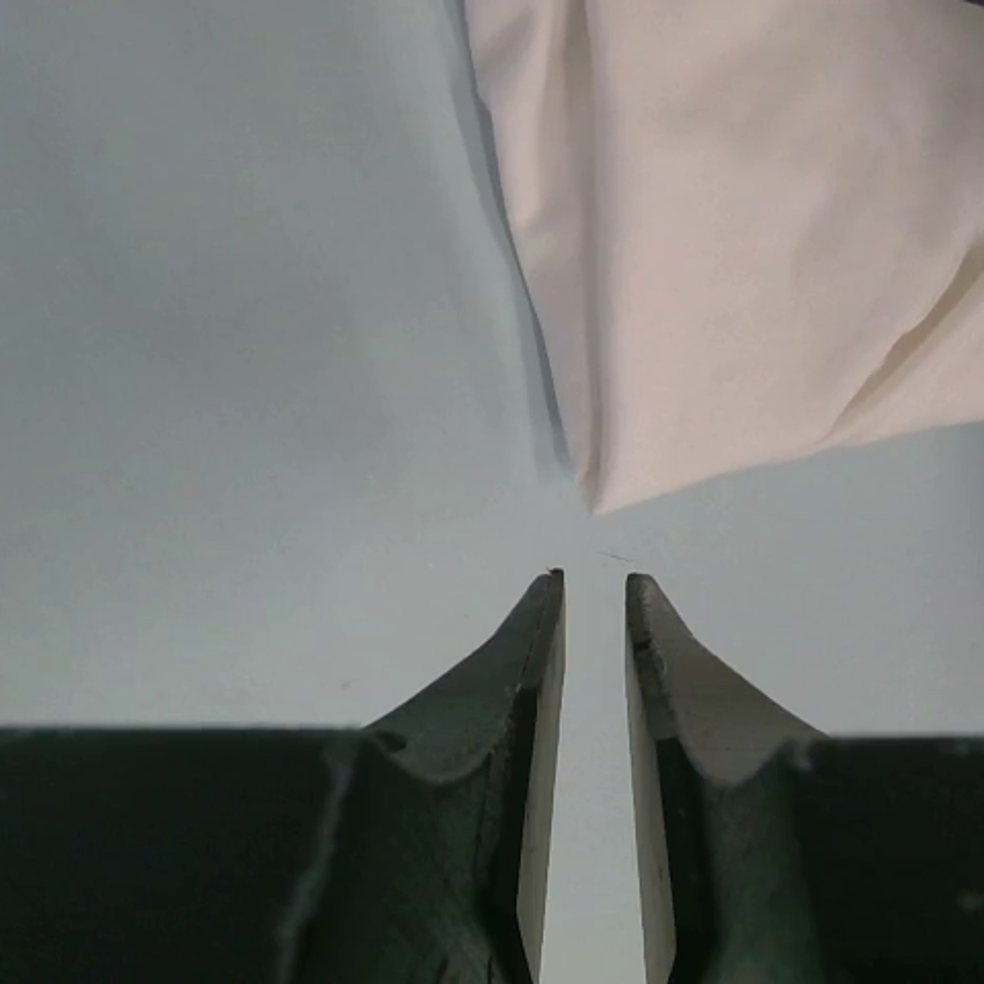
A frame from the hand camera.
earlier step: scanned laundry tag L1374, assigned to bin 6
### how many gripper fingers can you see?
two

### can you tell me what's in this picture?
a pale pinkish piece of fabric with some creases lies on a light grey surface, with a dark two-fingered gripper pointing toward its corner.

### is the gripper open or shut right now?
slightly open

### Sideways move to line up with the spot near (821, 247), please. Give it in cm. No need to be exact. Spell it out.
Right by six centimetres.

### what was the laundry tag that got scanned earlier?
L1374

